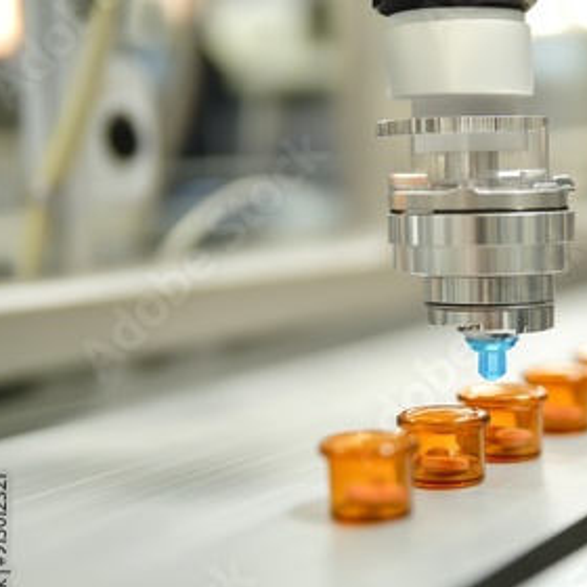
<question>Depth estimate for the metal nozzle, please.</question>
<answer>47.7 centimeters</answer>
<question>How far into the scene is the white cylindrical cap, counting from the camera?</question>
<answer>46.0 centimeters</answer>
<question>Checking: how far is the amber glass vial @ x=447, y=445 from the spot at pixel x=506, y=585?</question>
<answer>7.9 centimeters</answer>
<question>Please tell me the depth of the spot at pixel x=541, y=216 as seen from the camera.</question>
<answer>48.4 centimeters</answer>
